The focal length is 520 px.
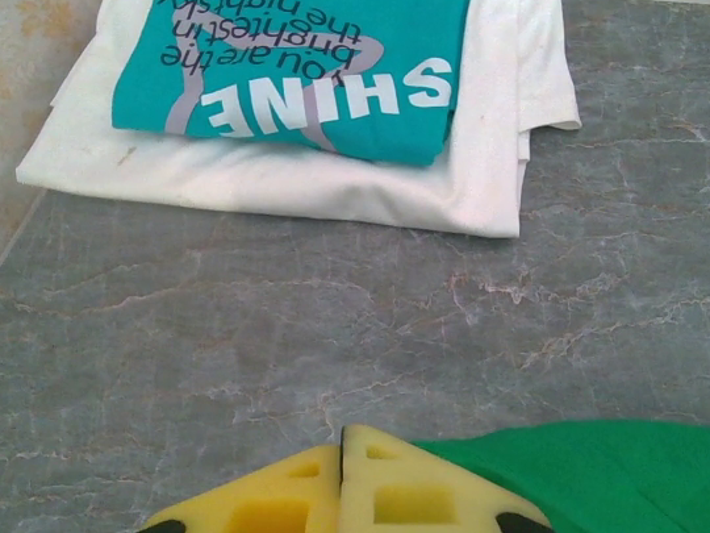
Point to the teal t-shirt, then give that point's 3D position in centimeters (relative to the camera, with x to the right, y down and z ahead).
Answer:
(303,41), at (-3.0, -12.9, 29.5)

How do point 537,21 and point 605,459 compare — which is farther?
point 537,21

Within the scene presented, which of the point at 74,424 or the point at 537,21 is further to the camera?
the point at 537,21

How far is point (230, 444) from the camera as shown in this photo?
0.245m

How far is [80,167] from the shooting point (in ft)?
1.020

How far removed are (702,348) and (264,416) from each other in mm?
204

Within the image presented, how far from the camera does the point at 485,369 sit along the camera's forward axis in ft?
0.805

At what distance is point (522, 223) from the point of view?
27.5cm

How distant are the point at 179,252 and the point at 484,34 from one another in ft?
0.697

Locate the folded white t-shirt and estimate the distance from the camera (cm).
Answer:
(316, 184), 28.0 cm

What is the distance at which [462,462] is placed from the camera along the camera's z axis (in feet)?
0.726

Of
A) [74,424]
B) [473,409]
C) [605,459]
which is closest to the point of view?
[605,459]

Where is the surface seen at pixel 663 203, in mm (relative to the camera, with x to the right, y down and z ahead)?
(158, -32, 269)

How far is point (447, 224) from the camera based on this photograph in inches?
10.48

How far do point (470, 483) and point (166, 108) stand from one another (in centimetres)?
28.2

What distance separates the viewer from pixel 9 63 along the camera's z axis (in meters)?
0.345

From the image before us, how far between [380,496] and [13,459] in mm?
265

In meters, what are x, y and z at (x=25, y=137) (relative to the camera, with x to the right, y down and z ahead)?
(-0.242, -0.095, 0.368)

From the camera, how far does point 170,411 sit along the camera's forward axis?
0.256 m
